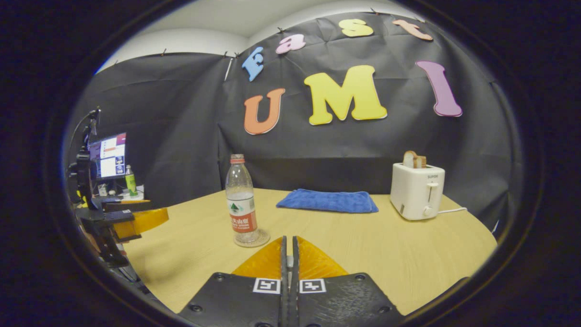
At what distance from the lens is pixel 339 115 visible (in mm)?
617

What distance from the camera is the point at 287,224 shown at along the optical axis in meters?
0.395

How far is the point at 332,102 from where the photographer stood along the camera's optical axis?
62.7cm

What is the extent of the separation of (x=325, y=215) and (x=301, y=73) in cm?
79.6

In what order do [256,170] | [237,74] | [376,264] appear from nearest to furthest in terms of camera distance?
[376,264] < [256,170] < [237,74]

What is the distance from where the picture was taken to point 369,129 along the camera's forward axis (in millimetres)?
543

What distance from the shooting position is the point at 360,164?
58.0 centimetres

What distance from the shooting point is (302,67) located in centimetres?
69.9

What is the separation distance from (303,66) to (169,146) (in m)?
1.030

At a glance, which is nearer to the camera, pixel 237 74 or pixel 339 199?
pixel 339 199

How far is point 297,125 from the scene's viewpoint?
74.2 centimetres

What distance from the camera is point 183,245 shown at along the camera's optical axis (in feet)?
0.838

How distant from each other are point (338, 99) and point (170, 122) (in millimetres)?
1092

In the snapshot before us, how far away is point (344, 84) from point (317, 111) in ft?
0.649

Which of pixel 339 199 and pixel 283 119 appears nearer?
pixel 339 199

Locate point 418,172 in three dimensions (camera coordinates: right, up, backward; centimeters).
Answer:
(32.4, -2.0, -28.7)

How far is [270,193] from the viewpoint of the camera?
747 millimetres

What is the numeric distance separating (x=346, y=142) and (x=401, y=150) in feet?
0.777

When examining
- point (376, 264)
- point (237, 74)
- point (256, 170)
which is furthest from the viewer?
point (237, 74)

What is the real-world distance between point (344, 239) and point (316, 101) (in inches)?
25.94

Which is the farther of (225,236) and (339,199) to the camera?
(339,199)

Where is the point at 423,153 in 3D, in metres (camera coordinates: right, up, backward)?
(0.507, 0.051, -0.417)

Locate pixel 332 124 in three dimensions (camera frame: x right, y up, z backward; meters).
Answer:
(0.186, 0.199, -0.640)
